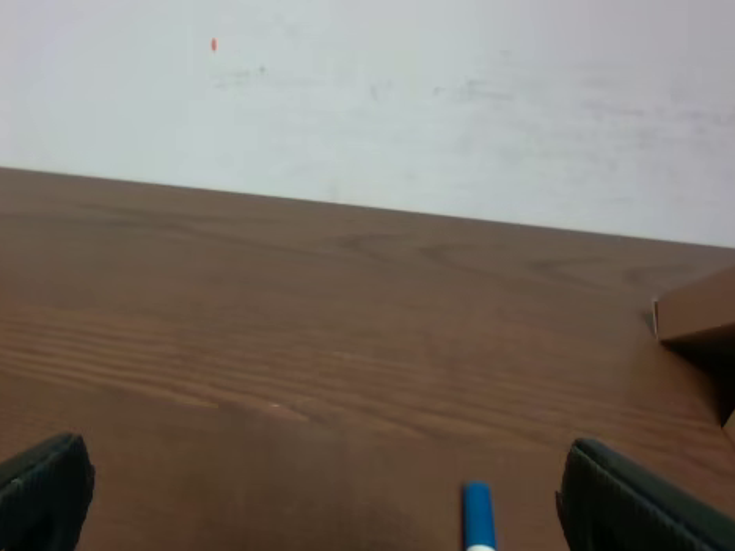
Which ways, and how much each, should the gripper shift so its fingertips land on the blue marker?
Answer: right by 8.3 centimeters, then down by 15.2 centimeters, then forward by 12.0 centimeters
